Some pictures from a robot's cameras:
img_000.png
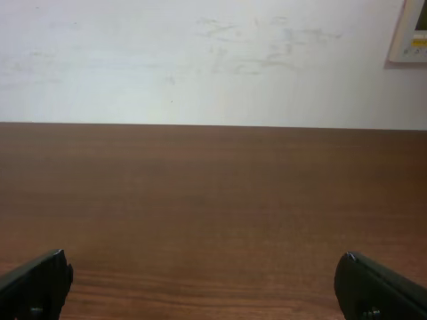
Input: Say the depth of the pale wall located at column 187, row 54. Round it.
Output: 0.56 m
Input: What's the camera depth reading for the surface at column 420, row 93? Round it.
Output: 0.59 m
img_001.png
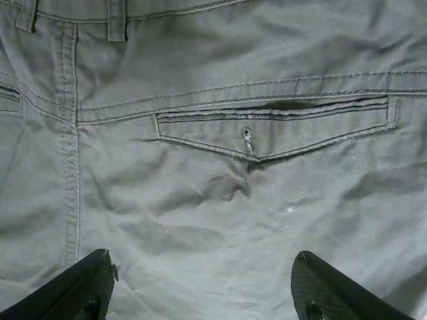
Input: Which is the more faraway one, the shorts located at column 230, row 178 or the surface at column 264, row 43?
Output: The shorts located at column 230, row 178
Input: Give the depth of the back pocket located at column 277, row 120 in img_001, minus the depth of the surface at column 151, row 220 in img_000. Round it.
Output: -0.19 m
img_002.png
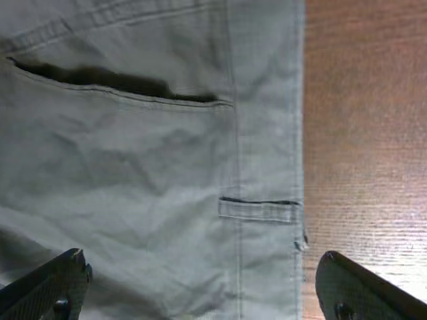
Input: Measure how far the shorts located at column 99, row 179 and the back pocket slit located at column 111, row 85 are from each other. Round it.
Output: 0.08 m
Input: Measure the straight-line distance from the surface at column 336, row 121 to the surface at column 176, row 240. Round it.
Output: 0.15 m
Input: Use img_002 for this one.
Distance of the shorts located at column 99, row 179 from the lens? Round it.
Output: 0.24 m
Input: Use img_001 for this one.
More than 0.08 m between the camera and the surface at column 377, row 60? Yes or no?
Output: Yes
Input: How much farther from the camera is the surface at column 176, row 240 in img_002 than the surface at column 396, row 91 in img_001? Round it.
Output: 0.08 m
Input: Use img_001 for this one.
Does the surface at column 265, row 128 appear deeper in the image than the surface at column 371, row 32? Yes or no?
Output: Yes
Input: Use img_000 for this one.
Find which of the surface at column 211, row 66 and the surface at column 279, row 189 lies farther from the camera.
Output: The surface at column 211, row 66
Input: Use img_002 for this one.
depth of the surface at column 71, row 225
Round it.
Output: 0.26 m
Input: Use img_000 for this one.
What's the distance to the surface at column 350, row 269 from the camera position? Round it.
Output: 0.09 m
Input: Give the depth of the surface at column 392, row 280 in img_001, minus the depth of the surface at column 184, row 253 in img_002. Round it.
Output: -0.04 m
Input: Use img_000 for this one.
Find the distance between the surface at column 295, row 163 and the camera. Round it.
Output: 0.50 m
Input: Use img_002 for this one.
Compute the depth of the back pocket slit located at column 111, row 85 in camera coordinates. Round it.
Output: 0.22 m
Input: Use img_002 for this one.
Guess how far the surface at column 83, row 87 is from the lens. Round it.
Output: 0.23 m
